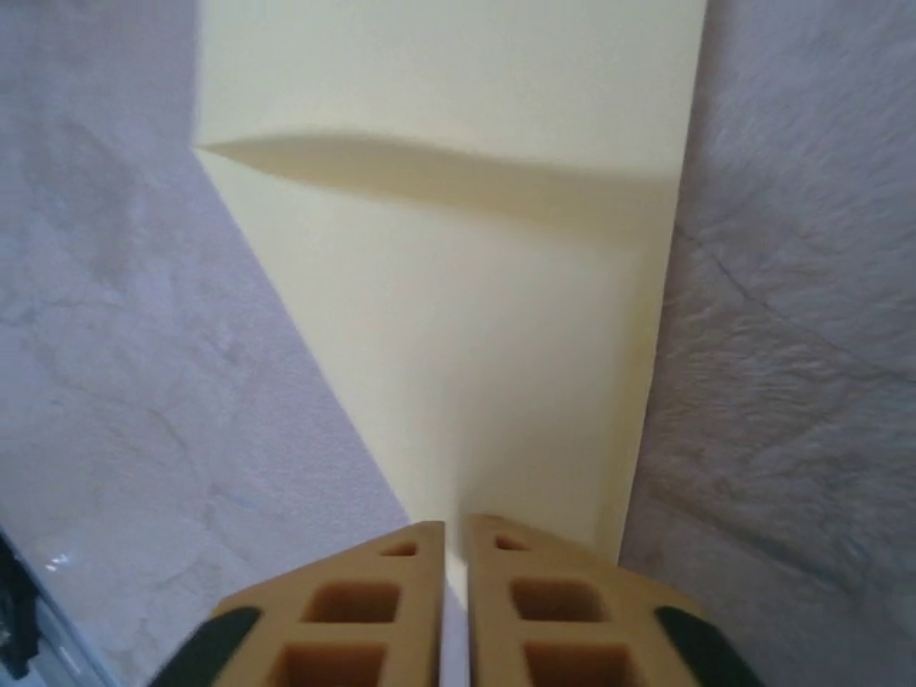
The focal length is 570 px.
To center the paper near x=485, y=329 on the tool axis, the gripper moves 0.2 inches right and 1.3 inches up.
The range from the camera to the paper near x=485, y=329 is 3.6 inches.
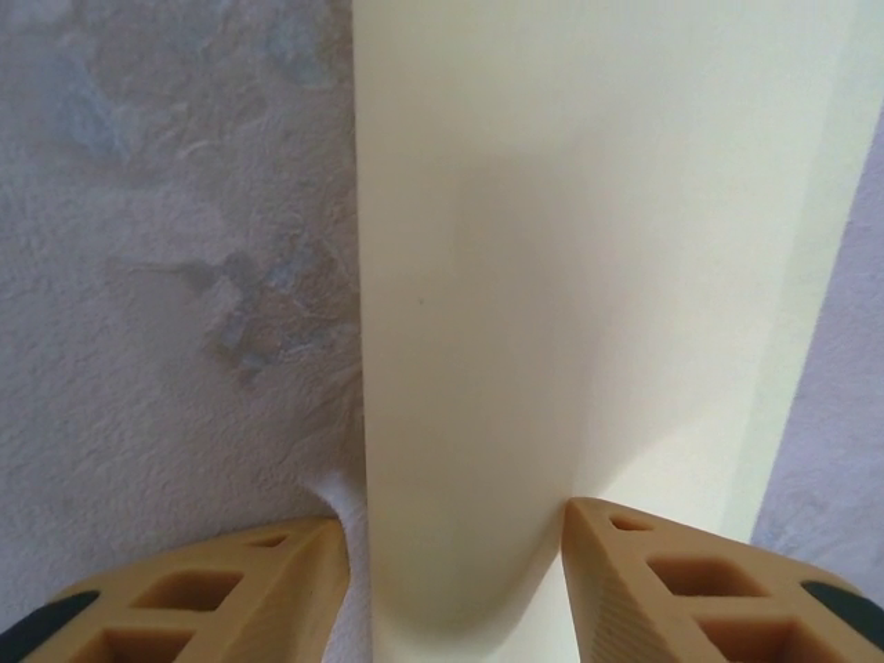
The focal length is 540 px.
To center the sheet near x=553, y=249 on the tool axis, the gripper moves 0.5 inches right and 2.0 inches up.
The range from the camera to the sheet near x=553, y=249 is 2.6 inches.
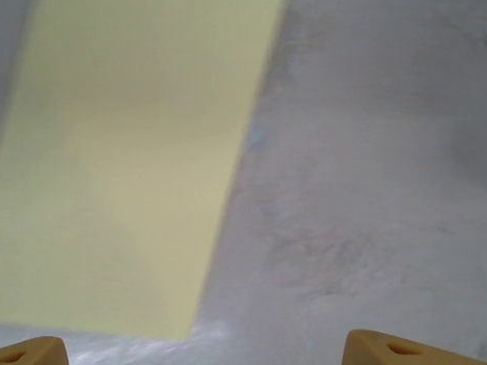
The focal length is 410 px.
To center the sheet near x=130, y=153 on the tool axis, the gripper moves 1.2 inches left and 0.5 inches up.
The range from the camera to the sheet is 6.9 inches.
